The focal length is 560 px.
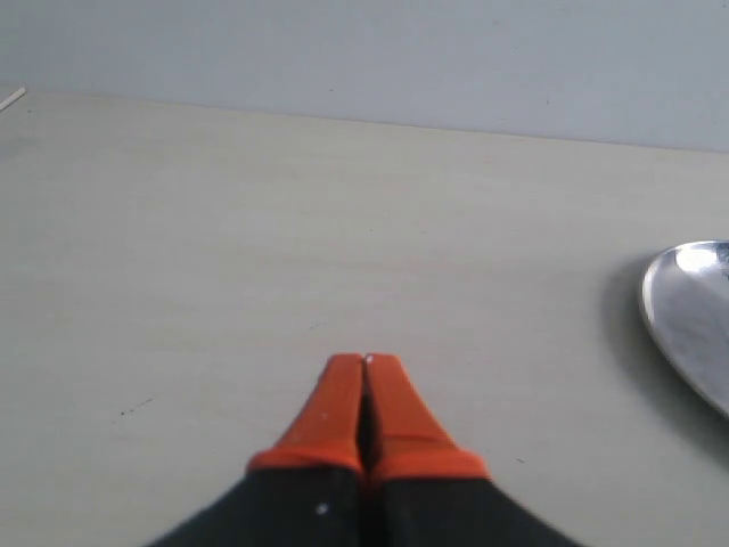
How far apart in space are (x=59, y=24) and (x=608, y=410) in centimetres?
62.9

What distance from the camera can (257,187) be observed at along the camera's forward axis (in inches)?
20.49

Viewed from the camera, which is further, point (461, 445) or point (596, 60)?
point (596, 60)

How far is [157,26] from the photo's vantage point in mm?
598

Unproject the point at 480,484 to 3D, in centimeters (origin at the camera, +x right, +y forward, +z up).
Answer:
(1.5, 7.3, -3.1)

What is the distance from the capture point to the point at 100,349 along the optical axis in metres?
0.347

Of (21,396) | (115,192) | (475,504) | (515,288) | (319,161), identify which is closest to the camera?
(475,504)

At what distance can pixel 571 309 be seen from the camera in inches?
16.50

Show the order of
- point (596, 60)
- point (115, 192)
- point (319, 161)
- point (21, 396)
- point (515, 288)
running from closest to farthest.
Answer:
1. point (21, 396)
2. point (515, 288)
3. point (115, 192)
4. point (319, 161)
5. point (596, 60)

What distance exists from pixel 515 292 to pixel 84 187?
37.5cm

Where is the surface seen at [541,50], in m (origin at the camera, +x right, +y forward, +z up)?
(0.195, 0.616, 0.215)

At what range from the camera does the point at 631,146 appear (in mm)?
679

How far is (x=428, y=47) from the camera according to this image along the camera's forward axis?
2.011 ft

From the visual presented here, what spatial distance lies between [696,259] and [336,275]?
298 mm

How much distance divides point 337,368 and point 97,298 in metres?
0.326

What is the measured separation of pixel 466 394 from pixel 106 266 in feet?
0.885

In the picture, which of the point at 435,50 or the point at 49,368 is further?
the point at 435,50

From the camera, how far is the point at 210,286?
1.322 feet

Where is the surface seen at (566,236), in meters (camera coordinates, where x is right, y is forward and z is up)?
(0.181, 0.501, 0.010)

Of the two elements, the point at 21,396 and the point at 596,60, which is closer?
the point at 21,396

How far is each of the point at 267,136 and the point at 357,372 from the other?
0.536 metres

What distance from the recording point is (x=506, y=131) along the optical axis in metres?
0.675

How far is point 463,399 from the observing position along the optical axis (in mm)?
341
